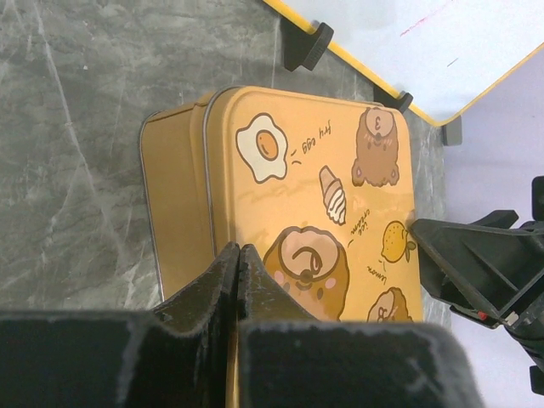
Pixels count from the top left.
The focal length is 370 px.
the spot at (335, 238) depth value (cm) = 20.3
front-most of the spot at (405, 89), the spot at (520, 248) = spot at (520, 248)
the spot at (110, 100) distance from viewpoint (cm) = 17.9
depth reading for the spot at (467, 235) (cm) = 26.6
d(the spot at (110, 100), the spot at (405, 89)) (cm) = 29.0
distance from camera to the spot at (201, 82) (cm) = 22.0
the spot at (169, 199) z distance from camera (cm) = 17.8
